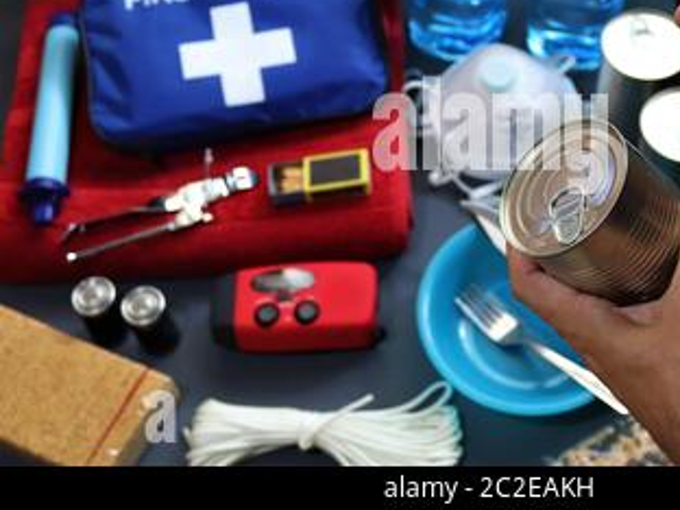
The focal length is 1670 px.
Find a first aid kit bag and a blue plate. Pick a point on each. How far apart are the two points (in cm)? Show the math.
First aid kit bag: pixel (232, 44), depth: about 132.8 cm
Blue plate: pixel (476, 349), depth: about 124.9 cm
Gap across the image: about 30.5 cm
Depth gap = 132.8 - 124.9 = 7.9 cm
Total distance = sqrt(gap across the image^2 + depth gap^2) = sqrt(30.5^2 + 7.9^2) = 31.5 cm
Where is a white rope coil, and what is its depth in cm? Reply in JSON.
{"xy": [332, 432], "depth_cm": 119.1}
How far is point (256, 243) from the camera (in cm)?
127.6
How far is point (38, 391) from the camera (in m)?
1.195
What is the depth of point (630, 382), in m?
1.018
